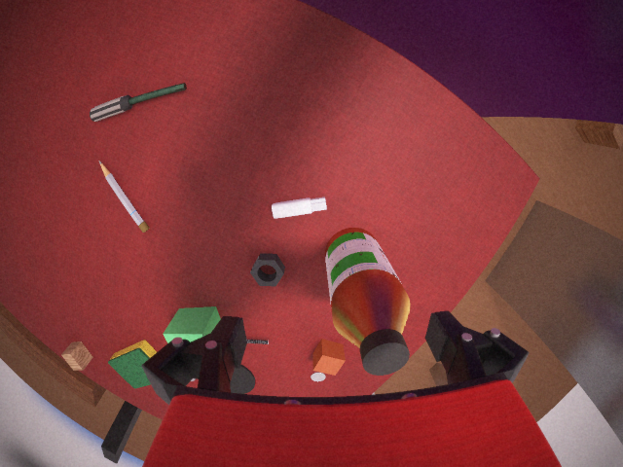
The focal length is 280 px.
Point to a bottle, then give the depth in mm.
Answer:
[367,300], 179 mm

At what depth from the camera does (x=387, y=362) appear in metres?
0.15

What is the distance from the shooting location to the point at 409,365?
163.4 centimetres

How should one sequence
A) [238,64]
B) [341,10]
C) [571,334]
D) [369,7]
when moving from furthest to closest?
1. [571,334]
2. [341,10]
3. [369,7]
4. [238,64]

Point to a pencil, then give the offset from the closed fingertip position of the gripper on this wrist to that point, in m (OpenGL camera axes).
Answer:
(125, 199), offset (-0.230, 0.084, -0.150)

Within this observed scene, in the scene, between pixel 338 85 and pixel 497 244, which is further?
pixel 497 244

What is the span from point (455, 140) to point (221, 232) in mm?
275

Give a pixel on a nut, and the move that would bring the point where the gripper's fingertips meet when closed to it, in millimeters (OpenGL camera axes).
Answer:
(264,276), offset (-65, -4, -184)

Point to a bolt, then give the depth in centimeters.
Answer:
(257, 341), 33.8 centimeters

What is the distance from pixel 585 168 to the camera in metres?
1.15

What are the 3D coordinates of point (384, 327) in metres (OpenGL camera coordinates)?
(0.047, -0.060, -0.164)

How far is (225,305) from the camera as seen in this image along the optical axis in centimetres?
32.7

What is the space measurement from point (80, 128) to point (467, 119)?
462 mm

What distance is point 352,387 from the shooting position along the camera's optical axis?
386 millimetres

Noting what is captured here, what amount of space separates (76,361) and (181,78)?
50.9cm

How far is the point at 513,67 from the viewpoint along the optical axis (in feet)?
0.82

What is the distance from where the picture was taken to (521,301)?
1.09 metres

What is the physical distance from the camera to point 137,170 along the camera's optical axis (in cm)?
26.6

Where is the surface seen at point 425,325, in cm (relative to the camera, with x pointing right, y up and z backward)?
(15.7, -12.7, -34.2)

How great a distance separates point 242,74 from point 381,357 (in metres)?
0.27

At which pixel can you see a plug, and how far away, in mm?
(298, 207), 270 mm

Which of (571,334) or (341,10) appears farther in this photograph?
(571,334)

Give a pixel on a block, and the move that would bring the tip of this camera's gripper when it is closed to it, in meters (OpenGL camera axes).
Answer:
(328, 357), offset (0.009, -0.110, -0.199)
